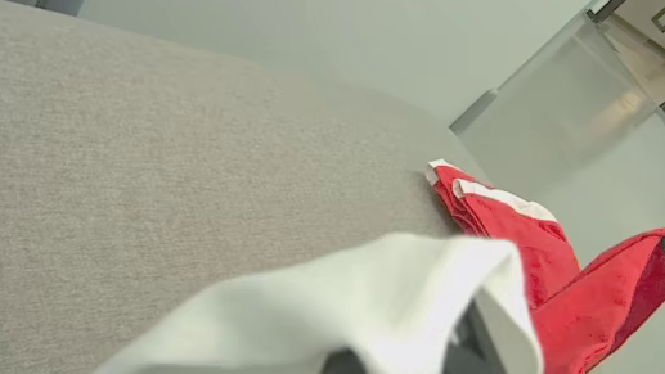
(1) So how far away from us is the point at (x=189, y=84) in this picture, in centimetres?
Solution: 51.3 centimetres from the camera.
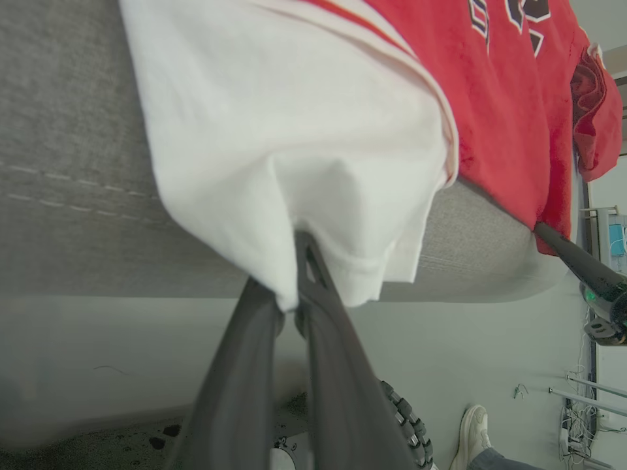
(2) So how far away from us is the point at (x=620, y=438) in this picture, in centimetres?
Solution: 258.7 centimetres from the camera.
